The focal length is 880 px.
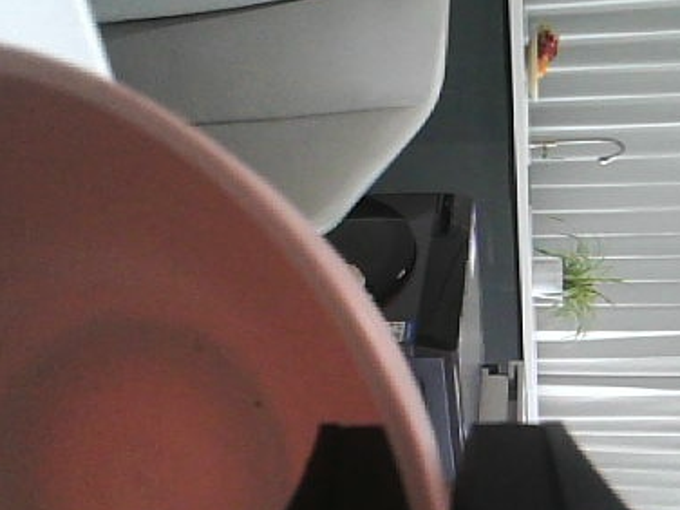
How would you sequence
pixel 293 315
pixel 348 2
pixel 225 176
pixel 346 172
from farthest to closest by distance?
pixel 346 172
pixel 348 2
pixel 293 315
pixel 225 176

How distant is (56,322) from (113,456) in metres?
0.026

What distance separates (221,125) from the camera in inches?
37.89

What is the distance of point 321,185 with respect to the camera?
3.150 feet

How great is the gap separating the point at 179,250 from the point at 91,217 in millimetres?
15

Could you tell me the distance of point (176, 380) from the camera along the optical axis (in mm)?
163

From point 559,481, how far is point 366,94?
0.880 metres

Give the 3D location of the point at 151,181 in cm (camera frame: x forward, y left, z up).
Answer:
(13.8, 2.8, 1.1)

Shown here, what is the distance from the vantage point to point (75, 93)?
0.385 ft

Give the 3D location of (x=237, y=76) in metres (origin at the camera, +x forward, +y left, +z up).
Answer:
(0.929, 0.104, 0.183)

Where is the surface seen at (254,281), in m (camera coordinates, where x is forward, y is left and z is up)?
(0.144, 0.014, -0.004)

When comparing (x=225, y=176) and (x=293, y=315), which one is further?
(x=293, y=315)

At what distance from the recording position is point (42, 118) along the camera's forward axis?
0.131m

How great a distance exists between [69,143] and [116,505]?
70 millimetres

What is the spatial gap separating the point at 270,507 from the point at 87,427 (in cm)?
3.7

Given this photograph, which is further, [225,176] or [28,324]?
[28,324]

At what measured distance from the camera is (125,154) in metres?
0.134

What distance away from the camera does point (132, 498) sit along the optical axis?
167 millimetres

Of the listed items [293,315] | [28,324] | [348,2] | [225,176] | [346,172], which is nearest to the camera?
[225,176]

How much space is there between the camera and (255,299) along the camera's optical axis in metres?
0.147

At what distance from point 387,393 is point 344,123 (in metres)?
0.877

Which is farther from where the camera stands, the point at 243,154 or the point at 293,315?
the point at 243,154

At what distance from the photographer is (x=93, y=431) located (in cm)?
16.8
